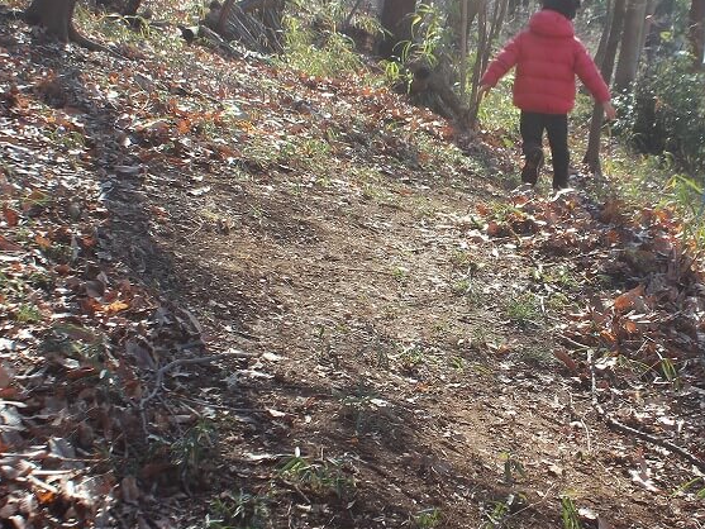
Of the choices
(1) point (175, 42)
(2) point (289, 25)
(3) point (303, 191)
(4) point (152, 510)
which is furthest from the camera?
(2) point (289, 25)

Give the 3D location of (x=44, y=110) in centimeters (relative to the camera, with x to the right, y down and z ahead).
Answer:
(-202, -104, 768)

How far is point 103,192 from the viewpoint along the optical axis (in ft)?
21.8

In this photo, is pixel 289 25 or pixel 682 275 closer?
pixel 682 275

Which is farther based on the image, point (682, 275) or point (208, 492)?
point (682, 275)

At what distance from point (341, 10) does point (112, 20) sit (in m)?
6.53

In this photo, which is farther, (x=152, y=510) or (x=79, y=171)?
(x=79, y=171)

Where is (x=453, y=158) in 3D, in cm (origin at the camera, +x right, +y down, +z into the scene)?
(93, -97, 1006)

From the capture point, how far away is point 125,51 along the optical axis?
10240mm

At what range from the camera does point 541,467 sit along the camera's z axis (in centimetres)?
465

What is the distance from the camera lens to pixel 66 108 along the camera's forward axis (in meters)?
8.02

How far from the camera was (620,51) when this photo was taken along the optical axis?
1311 cm

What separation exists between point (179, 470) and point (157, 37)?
8033 millimetres

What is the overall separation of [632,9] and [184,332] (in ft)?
28.3

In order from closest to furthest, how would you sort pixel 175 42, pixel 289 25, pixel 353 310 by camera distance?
pixel 353 310, pixel 175 42, pixel 289 25

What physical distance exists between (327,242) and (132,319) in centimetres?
199

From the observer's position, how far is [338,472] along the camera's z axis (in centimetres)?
415

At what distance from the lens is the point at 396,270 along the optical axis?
6.64 metres

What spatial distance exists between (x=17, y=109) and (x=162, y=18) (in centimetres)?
548

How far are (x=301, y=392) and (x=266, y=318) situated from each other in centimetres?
81

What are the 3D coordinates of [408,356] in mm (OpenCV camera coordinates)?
(277, 440, 5389)

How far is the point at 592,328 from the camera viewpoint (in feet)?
20.0

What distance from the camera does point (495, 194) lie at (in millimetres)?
9124
